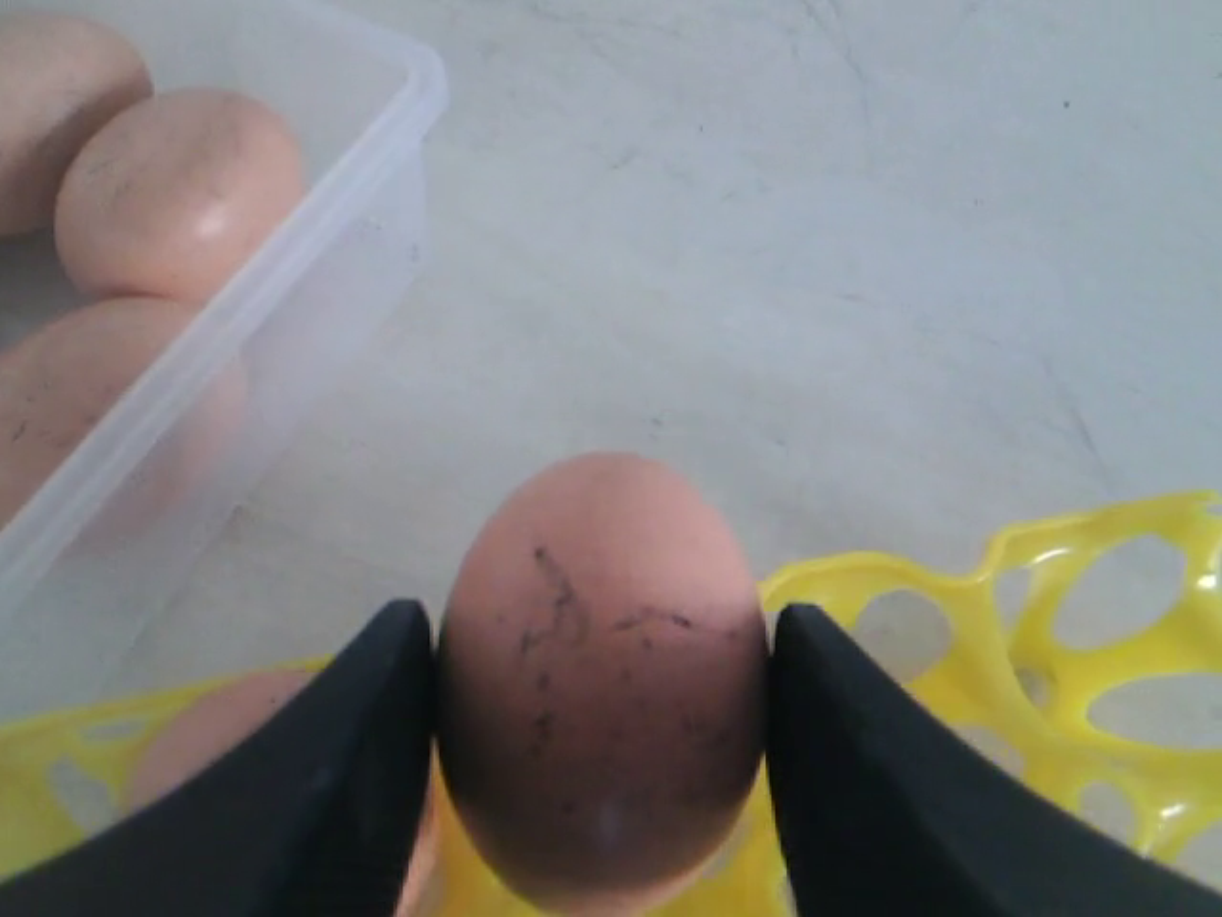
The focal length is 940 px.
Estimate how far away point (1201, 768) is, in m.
0.157
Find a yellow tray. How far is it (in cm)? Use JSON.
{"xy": [65, 763], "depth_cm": 16.8}
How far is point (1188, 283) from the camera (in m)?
0.252
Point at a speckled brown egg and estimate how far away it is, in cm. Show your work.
Location: (188, 180)
Opposite edges: (80, 288), (264, 105)
Size in the image = √((264 − 80)² + (288 − 105)²) = 260 px
Physical size ≈ 5.5 cm
Depth = focal length × physical size / size in the image = 940 × 5.5 / 260 = 19.9 cm
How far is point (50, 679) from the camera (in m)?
0.170
